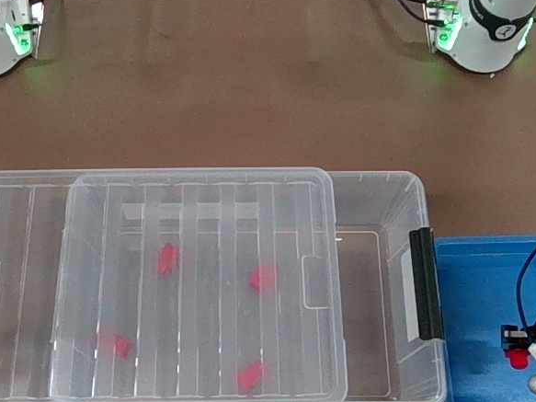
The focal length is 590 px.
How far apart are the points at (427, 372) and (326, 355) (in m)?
0.271
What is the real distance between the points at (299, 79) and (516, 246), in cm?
56.0
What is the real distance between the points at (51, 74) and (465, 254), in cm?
94.7
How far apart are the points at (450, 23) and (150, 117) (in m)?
0.673
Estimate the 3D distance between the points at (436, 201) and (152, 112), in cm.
61.7
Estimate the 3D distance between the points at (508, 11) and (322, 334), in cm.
74.3
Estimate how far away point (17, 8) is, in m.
1.340
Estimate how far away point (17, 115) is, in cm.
127.2
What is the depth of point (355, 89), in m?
1.280
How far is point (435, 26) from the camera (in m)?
1.317
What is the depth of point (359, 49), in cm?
132.0
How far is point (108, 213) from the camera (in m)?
0.977
